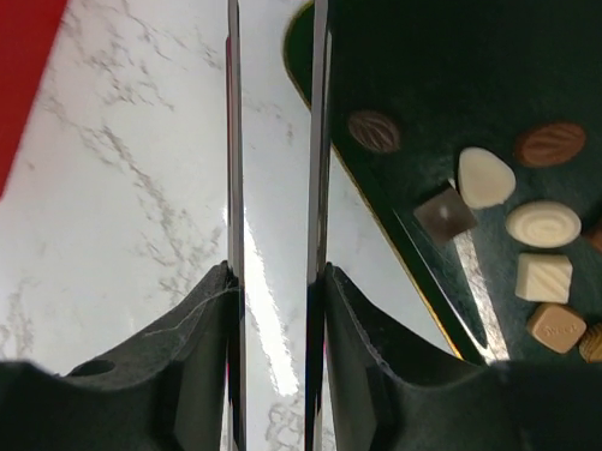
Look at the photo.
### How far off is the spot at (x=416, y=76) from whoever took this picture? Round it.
About 28 centimeters

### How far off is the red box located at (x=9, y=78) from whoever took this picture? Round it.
About 30 centimeters

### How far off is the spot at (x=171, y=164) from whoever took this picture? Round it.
About 33 centimeters

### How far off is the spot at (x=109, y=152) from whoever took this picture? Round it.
About 33 centimeters

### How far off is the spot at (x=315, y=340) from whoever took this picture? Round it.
About 13 centimeters

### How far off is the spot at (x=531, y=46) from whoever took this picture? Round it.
About 27 centimeters

